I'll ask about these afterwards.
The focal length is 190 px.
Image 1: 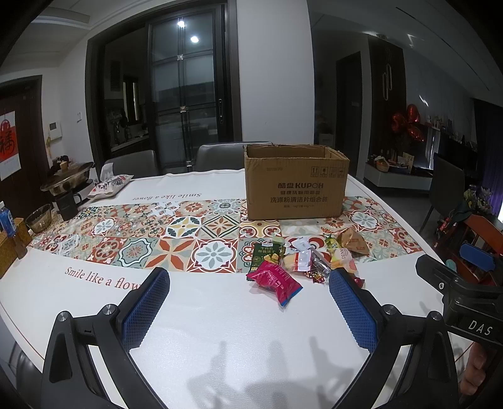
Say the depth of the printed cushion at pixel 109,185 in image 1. 634mm
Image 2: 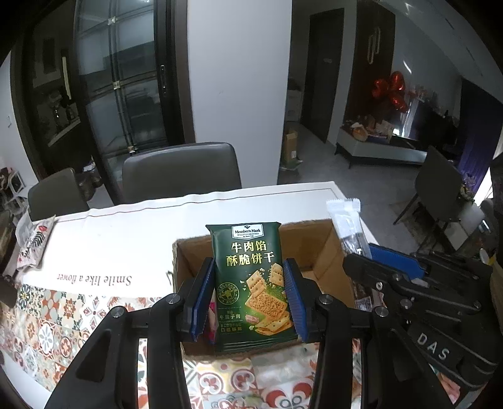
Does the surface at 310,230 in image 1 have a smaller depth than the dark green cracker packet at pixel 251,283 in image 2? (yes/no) no
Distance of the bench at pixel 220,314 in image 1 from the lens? 246mm
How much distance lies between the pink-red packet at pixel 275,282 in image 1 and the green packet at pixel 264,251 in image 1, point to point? 88mm
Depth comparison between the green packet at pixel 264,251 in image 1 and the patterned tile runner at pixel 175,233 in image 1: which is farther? the patterned tile runner
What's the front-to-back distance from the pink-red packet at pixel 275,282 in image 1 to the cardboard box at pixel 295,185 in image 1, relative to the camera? 147mm
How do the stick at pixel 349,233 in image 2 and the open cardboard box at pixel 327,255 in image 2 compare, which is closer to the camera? the stick
